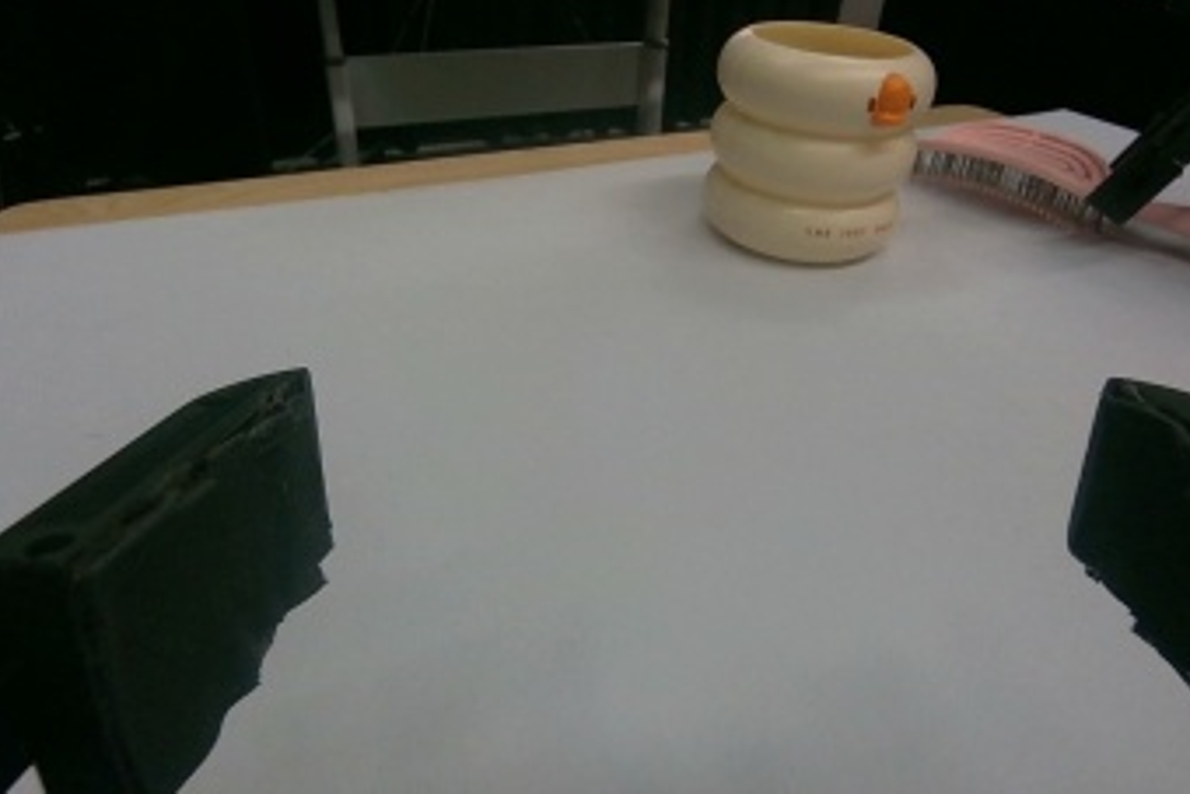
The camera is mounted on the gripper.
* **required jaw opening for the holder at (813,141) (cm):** 9.9
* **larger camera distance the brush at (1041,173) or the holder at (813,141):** brush
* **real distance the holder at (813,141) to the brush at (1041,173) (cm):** 18.2
